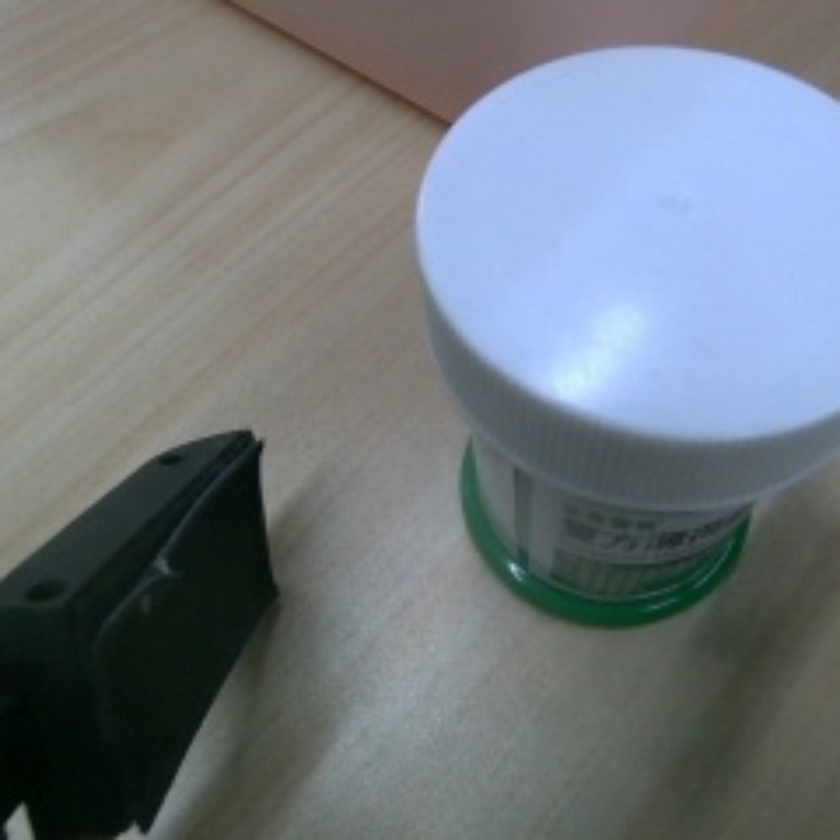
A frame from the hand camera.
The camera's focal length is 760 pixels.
### which direction does the box at pixel 383,43 need to be dragged to reach the jar, right or left?
Right.

### From where the camera sits, is the jar farther or closer than the box at pixel 383,43?
Closer.

### Compared to the jar, is the box at pixel 383,43 down or up on screen?
Up.

### Does the jar come in wider than 0.07 m? True or false?
False.

